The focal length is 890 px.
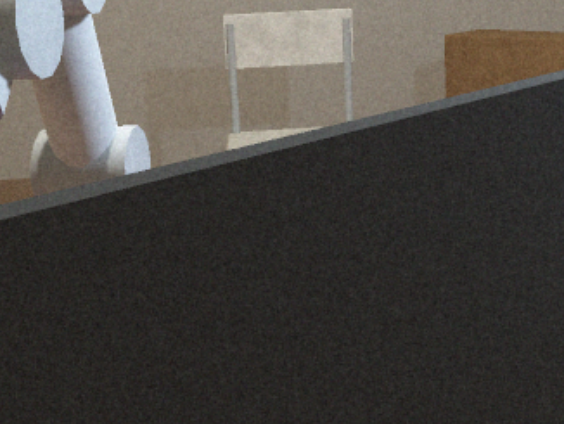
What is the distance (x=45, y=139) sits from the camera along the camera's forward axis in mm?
845

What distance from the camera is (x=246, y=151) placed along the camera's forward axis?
16.43 inches

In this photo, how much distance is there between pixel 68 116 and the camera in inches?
31.24

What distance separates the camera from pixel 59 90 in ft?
2.549

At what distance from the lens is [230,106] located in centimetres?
291.5

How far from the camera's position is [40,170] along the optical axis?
83.4 cm

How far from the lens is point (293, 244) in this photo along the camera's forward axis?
435 millimetres

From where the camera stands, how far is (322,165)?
439 mm
